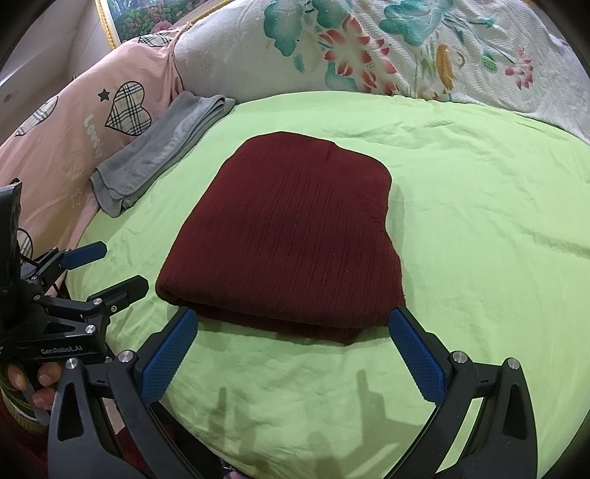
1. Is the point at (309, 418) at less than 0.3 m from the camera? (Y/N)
Y
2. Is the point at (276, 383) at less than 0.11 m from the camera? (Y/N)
N
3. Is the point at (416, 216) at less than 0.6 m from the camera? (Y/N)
Y
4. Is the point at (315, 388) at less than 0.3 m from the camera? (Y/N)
Y
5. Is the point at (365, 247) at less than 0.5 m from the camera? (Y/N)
Y
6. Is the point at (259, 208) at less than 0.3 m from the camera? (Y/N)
Y
